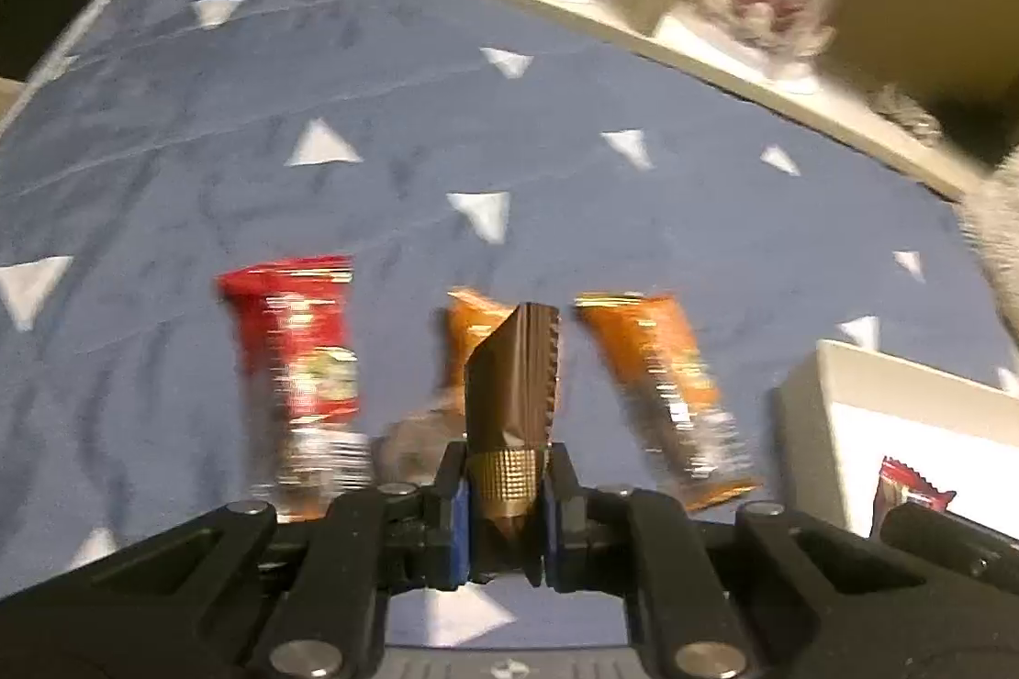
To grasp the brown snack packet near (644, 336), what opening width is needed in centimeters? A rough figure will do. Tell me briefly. Probably around 5 cm.
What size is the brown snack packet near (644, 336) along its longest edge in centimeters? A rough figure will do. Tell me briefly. 13 cm.
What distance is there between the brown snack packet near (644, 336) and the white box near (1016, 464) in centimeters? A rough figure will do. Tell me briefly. Roughly 39 cm.
